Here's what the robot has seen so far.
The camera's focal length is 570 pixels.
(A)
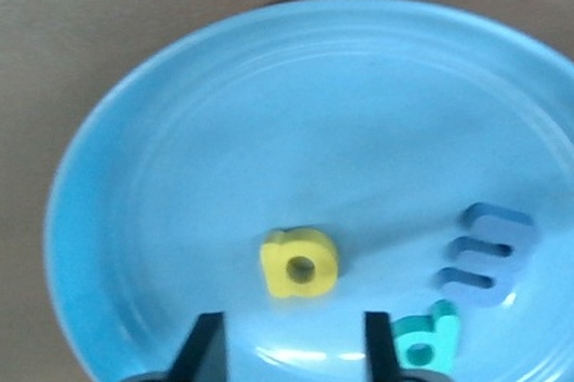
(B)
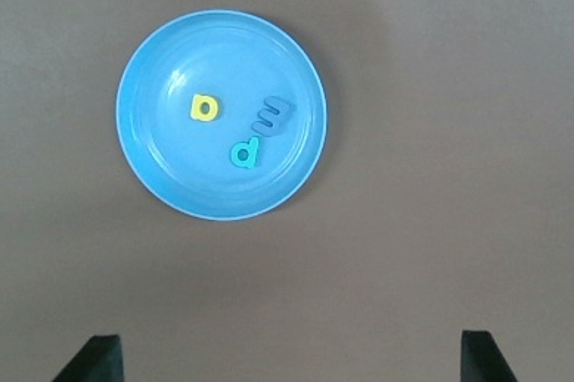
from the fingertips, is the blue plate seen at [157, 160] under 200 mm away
nope
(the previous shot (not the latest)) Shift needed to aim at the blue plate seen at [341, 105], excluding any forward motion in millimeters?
14 mm right and 68 mm up, then it's aligned.
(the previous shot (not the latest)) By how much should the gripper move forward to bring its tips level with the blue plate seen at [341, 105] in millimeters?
About 15 mm, forward only.
